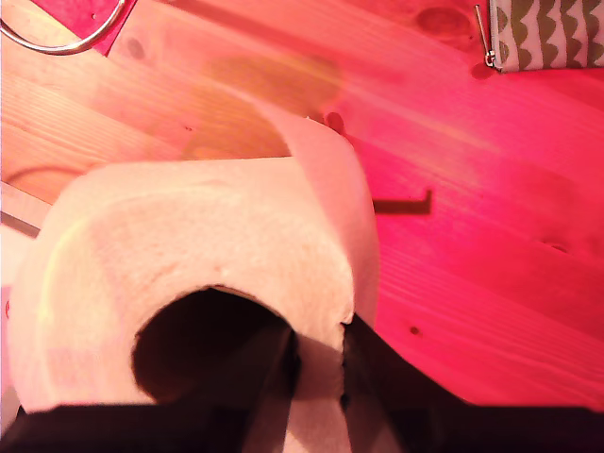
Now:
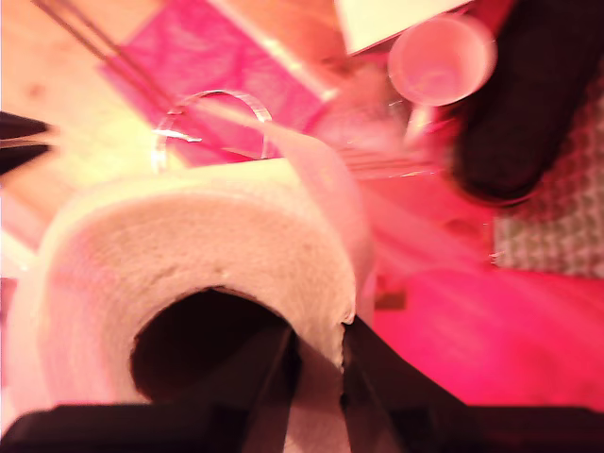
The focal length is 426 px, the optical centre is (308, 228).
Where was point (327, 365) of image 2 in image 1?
moved
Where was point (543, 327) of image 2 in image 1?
[557, 149]
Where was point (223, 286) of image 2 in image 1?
moved
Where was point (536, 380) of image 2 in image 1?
[546, 219]
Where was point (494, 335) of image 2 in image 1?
[490, 170]
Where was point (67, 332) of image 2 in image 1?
moved
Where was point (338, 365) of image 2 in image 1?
moved
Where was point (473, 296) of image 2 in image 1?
[460, 121]
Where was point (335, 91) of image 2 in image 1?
out of view
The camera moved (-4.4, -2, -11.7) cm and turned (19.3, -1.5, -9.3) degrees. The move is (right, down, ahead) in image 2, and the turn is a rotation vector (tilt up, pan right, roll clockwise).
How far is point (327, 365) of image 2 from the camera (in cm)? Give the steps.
Match in image 1: it moved, so can't triangulate
Depth ≈ 11.1 cm
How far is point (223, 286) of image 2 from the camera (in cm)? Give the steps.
Match in image 1: it moved, so can't triangulate
Depth ≈ 10.9 cm
